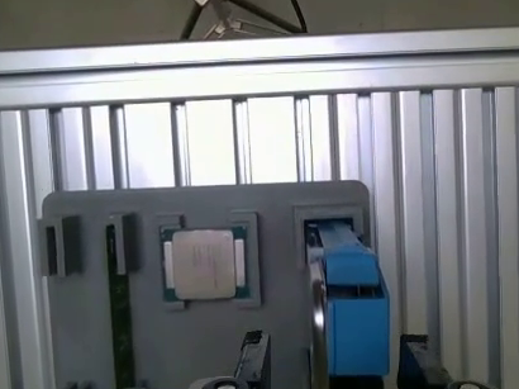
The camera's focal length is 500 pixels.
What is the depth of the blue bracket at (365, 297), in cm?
16.7
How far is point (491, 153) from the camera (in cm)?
32.4
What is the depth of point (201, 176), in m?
0.32
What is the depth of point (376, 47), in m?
0.32
